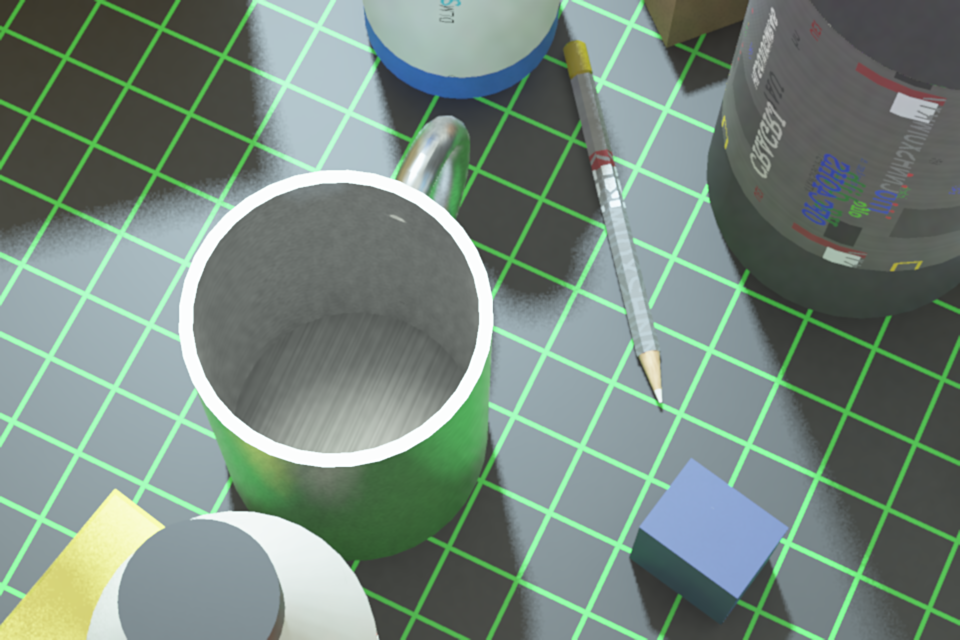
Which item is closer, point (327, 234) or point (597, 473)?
point (327, 234)

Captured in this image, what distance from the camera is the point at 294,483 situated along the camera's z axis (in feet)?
1.704

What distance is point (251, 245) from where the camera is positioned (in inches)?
21.17

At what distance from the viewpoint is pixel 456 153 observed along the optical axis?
0.564 m

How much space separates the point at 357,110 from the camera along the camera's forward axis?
0.639 meters

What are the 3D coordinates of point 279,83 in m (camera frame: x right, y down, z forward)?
(-0.060, -0.071, 0.642)

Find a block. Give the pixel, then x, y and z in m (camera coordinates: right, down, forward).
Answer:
[706,541], at (0.060, 0.058, 0.560)

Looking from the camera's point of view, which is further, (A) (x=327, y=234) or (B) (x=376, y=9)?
(B) (x=376, y=9)

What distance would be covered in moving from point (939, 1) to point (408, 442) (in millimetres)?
158

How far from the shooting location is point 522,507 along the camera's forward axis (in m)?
0.600

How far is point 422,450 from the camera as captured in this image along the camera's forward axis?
50.9 cm

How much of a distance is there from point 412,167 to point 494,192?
9.7cm

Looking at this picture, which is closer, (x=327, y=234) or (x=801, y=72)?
(x=801, y=72)

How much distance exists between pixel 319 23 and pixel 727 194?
0.454 ft

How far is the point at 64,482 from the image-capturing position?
601mm

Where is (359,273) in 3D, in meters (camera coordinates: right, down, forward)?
(-0.033, -0.013, 0.583)

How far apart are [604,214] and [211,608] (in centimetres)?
26.2

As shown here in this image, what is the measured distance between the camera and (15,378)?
61.1 centimetres
